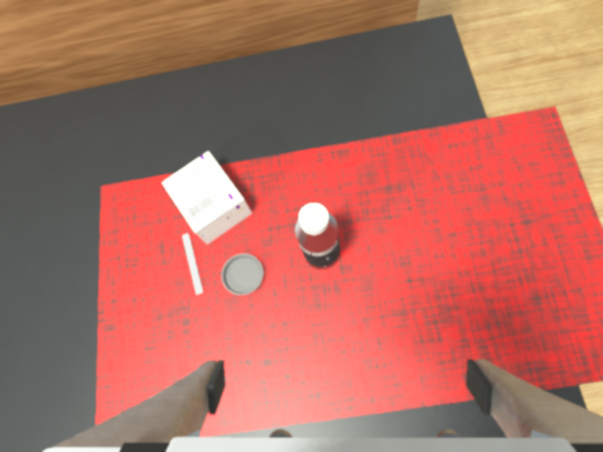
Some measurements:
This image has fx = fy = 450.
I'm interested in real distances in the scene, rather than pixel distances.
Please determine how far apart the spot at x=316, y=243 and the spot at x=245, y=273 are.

5.6 inches

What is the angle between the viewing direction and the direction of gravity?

20°

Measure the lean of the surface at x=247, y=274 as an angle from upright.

90°

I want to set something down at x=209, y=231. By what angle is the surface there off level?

89°

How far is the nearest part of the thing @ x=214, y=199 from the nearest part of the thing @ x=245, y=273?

1.5 inches

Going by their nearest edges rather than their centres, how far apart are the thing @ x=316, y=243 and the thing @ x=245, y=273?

2.2 inches

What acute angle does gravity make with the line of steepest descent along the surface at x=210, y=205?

90°

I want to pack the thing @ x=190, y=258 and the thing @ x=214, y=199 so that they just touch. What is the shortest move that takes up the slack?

0.5 inches

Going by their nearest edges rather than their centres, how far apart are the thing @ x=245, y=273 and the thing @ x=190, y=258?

1.2 inches

